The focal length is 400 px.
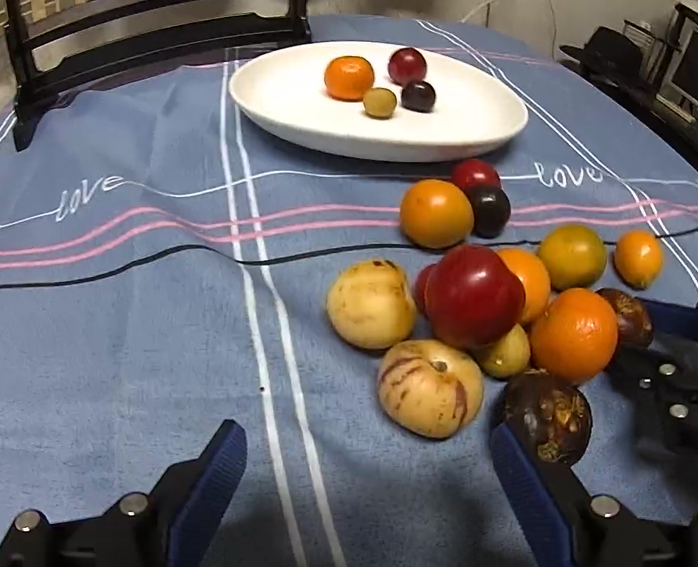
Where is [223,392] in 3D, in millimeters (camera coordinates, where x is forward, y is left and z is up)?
(156, 52, -44)

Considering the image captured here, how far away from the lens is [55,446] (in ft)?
0.42

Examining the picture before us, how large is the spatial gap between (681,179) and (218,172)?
0.45 meters

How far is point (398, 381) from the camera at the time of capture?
138 millimetres

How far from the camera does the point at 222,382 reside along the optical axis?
0.16 meters

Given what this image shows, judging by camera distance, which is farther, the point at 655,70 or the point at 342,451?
the point at 655,70

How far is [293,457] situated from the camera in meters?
0.14

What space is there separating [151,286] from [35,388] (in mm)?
81

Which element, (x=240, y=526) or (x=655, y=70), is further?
(x=655, y=70)

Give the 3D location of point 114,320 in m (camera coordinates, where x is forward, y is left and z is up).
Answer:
(0.174, 0.116, -0.016)

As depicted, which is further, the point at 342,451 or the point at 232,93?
the point at 232,93

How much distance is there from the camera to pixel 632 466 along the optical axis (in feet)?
0.45

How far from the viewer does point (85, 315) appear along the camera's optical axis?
17.5 centimetres

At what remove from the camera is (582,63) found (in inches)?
38.32

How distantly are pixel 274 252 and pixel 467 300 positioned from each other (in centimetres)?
11.1

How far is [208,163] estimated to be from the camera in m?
0.26

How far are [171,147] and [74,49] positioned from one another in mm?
954

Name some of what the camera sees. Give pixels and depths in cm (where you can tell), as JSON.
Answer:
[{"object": "black stand", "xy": [159, 35], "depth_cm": 36.4}, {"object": "red apple", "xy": [473, 296], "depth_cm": 13.8}, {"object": "white plate", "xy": [303, 120]}, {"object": "dark mangosteen", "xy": [627, 316], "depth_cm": 16.1}]
